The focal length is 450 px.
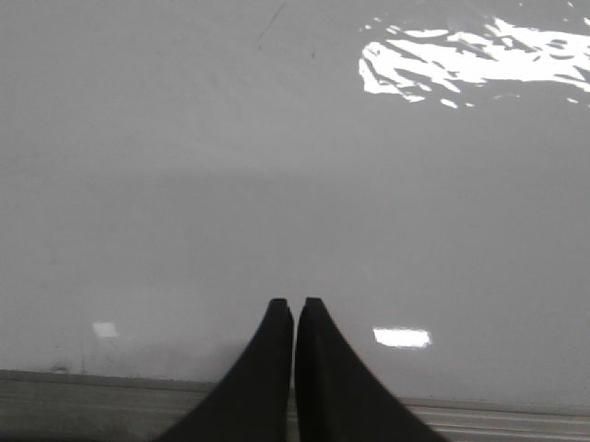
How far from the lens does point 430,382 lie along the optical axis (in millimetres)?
144

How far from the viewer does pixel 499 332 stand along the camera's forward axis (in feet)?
0.471

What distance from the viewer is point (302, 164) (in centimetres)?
15.8

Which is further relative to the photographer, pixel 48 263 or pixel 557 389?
pixel 48 263

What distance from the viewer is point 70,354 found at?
0.512ft

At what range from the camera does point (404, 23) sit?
0.161 metres

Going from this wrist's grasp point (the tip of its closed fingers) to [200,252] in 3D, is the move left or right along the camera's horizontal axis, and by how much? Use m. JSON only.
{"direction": "left", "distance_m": 0.033}

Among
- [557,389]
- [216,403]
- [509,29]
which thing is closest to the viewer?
[216,403]

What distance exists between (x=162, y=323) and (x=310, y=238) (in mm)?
58

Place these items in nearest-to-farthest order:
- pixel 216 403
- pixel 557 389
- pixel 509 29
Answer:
pixel 216 403 → pixel 557 389 → pixel 509 29

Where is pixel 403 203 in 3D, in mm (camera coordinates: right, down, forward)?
(36, 0, 152)

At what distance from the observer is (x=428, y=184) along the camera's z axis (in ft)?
0.499

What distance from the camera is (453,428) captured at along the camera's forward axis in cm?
14.1

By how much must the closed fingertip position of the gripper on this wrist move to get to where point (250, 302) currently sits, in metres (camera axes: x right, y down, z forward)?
(-0.015, 0.001, 0.037)

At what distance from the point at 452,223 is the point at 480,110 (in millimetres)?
40

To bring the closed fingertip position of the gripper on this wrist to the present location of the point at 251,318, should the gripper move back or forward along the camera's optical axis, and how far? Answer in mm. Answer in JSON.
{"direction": "forward", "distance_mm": 37}

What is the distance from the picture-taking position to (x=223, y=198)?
159 millimetres

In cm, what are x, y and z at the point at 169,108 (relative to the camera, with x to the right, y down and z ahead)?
(-4.6, -3.4, 16.6)

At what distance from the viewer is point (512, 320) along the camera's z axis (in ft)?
0.471

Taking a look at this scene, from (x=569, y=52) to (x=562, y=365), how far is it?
0.104 metres

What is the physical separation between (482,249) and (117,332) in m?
0.125

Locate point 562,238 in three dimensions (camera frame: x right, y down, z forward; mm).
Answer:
(85, 12, 145)

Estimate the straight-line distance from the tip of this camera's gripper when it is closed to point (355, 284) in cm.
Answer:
4.0

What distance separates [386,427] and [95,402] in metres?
0.117

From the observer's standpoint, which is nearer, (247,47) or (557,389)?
(557,389)

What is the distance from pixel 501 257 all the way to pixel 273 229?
0.075 m
